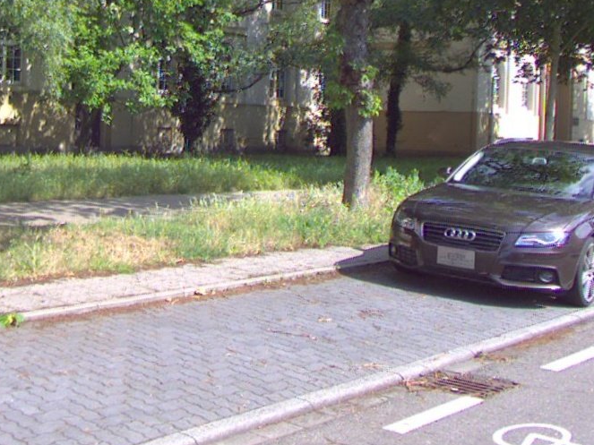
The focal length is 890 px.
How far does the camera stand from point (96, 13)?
2720 centimetres

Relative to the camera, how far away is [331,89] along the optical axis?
14.2 metres

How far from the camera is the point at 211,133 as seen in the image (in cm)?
3904

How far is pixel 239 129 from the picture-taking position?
4049 centimetres

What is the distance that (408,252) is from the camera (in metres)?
9.03

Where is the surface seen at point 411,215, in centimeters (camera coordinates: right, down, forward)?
(107, -9, 938)

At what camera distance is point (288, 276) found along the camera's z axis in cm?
886

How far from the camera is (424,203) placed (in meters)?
9.19

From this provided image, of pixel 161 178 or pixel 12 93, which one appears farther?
pixel 12 93

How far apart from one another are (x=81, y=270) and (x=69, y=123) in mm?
25410

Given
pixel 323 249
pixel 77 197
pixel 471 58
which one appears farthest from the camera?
pixel 471 58

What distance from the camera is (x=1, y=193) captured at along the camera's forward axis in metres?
13.0

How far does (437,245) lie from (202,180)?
27.3ft

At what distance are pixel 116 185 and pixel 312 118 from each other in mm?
27303

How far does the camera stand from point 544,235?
8737 mm

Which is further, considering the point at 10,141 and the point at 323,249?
the point at 10,141

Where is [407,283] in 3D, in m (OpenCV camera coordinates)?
(0.99, 0.55, 9.18)

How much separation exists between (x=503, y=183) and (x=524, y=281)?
155 cm

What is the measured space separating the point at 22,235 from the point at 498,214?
15.2ft

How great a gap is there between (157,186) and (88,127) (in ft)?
46.4

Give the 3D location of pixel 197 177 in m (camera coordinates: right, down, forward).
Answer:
(-1.84, -0.79, 16.75)

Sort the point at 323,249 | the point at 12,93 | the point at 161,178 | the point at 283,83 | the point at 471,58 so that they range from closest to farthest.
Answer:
the point at 323,249 → the point at 161,178 → the point at 12,93 → the point at 471,58 → the point at 283,83

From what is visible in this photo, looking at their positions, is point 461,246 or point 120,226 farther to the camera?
point 120,226
